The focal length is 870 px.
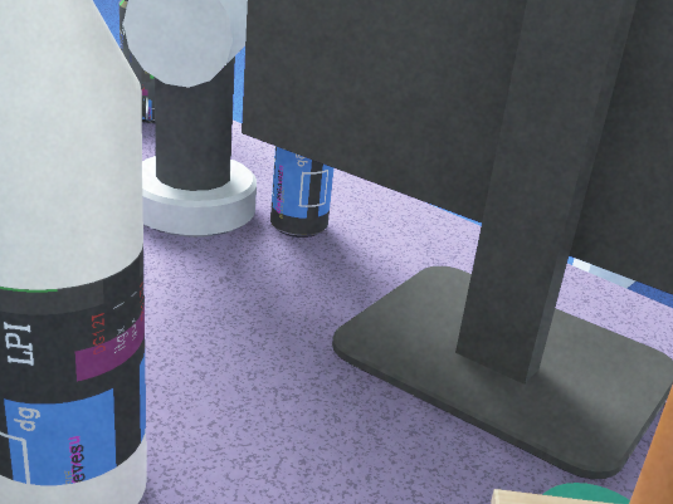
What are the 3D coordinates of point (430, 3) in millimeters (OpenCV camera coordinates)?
(62, -163, 575)

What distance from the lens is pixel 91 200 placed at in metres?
0.371

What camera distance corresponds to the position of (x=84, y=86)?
35.4cm

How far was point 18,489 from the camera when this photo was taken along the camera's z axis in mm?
437

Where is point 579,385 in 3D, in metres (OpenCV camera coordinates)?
(0.170, 0.093, 0.607)

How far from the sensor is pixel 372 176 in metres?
0.650

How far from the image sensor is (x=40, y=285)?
0.379 meters

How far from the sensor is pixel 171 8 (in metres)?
0.677

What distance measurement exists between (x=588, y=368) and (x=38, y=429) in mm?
386

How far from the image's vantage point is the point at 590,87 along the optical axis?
504 mm

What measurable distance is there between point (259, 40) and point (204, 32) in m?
0.047

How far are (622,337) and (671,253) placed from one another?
147 millimetres

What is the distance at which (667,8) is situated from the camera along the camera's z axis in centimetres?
49.1

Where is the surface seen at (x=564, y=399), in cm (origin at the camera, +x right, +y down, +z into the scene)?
(15.5, 10.0, 59.1)

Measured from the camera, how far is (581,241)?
22.39 inches
